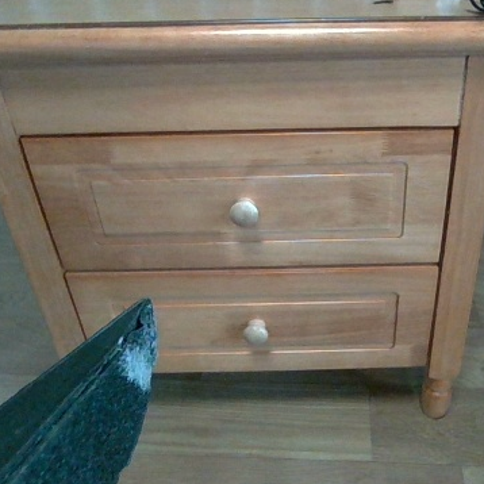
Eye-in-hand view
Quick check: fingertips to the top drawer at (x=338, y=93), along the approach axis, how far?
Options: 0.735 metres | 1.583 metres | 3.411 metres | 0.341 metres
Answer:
0.341 metres
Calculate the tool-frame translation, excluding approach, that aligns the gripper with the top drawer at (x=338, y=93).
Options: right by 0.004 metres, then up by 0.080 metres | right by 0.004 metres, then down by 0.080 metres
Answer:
right by 0.004 metres, then down by 0.080 metres
